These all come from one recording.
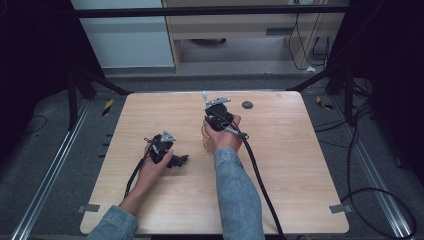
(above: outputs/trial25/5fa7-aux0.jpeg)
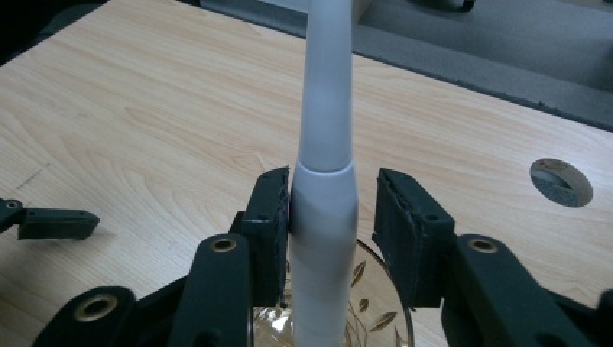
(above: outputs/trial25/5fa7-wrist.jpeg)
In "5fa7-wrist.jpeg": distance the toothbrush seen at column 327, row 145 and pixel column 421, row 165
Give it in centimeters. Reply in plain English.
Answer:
The actual distance between the toothbrush seen at column 327, row 145 and pixel column 421, row 165 is close to 21.3 cm.
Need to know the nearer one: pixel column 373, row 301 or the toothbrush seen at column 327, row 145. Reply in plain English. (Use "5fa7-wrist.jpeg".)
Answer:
The nearer to the camera, of pixel column 373, row 301 and the toothbrush seen at column 327, row 145, is the toothbrush seen at column 327, row 145.
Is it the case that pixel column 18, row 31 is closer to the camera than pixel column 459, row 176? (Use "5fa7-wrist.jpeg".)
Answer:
no
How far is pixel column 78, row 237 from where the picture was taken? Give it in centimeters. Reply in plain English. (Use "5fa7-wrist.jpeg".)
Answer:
Seen from the camera, pixel column 78, row 237 lies at a depth of 22.4 cm.
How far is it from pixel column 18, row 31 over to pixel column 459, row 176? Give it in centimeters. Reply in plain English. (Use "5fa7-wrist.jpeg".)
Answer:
Between pixel column 18, row 31 and pixel column 459, row 176, the distance is 154.9 cm.
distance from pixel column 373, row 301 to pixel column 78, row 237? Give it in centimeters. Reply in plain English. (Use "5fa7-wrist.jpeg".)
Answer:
Pixel column 373, row 301 and pixel column 78, row 237 sit about 21.4 cm from each other.
